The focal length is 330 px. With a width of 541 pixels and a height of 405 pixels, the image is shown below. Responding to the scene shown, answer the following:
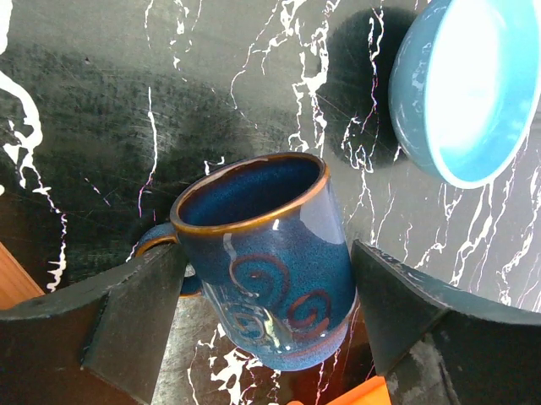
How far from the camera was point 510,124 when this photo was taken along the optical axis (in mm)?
218

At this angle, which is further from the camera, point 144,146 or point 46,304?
point 144,146

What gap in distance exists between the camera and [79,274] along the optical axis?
13.7 cm

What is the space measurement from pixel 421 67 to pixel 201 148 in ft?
0.37

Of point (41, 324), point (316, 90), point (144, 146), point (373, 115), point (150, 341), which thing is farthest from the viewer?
point (373, 115)

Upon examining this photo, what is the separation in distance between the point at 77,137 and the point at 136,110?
0.03 m

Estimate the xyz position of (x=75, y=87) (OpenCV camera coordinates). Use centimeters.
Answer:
(-7.3, -4.4, 12.1)

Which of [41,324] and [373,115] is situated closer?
[41,324]

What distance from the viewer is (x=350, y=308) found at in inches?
5.21

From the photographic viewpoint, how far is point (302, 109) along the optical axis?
175 millimetres

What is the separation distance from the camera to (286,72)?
165 mm

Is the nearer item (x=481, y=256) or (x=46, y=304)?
(x=46, y=304)

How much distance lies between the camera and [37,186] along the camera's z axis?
122mm

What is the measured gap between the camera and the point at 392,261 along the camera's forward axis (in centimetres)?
11.5

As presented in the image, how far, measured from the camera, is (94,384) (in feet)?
0.25

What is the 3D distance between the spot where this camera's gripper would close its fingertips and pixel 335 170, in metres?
0.07

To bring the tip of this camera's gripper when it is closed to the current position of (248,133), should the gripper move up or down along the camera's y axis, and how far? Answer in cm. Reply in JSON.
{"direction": "up", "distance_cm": 5.5}

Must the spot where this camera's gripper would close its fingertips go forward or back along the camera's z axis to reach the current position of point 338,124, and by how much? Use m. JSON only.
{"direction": "forward", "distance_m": 0.040}

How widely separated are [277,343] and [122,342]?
2.08 inches

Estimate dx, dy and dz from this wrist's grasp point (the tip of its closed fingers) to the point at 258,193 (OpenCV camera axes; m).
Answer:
(-0.004, -0.025, 0.007)

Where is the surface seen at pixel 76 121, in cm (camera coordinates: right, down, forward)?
(-7.4, -3.2, 12.4)

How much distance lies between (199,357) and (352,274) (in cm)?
9.9

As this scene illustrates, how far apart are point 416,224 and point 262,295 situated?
0.597 ft

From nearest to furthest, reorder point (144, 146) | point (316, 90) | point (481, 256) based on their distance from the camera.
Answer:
point (144, 146)
point (316, 90)
point (481, 256)

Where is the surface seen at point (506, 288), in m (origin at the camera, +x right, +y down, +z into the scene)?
(0.267, 0.095, 0.371)

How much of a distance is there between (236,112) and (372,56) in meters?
0.09

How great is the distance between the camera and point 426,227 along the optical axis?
0.850 feet
